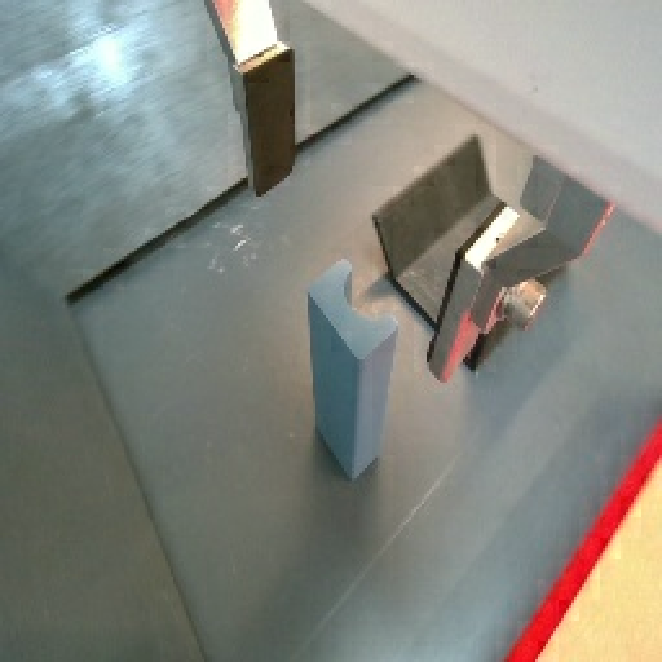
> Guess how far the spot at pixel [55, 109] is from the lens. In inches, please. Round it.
12 in
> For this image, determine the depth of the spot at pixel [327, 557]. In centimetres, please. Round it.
23 cm
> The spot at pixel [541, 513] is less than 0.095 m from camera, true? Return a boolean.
false
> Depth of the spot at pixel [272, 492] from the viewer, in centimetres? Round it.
25 cm
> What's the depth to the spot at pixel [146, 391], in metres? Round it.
0.28 m
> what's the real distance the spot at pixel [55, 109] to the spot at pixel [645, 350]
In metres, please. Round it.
0.45 m
